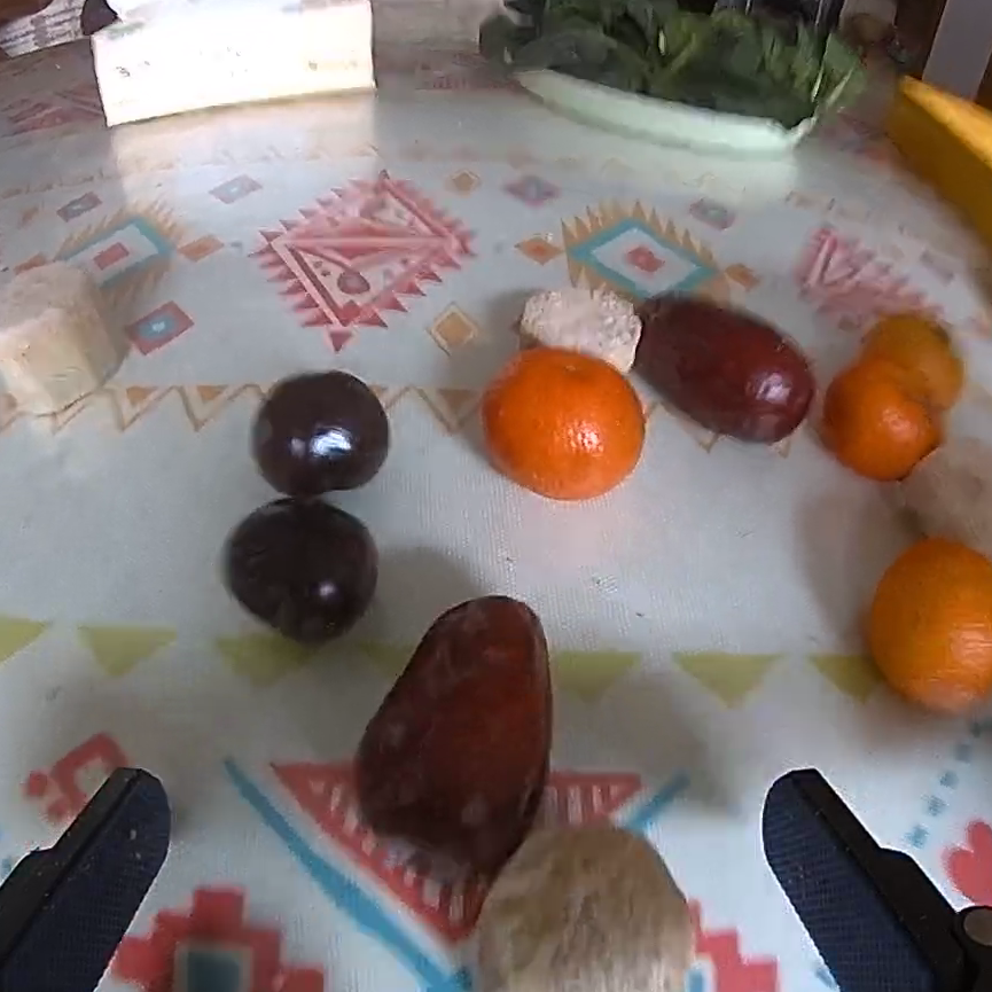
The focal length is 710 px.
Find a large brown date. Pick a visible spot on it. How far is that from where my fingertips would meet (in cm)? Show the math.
Where the fingertips would meet: pixel (466, 752), depth ≈ 13.1 cm
Large brown date: pixel (454, 749), depth ≈ 9.6 cm
Ahead = object depth − fingertip depth = 9.6 − 13.1 = -3.5 cm
Right of the fingertips ≈ -0.2 cm
Down from the fingertips ≈ -1.0 cm
Total distance = √(ahead² + right² + down²) = √((-3.5)² + (-0.2)² + (-1.0)²) = 3.6 cm
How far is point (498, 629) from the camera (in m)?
0.111
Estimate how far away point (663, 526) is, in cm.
15.4
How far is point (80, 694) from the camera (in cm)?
12.5
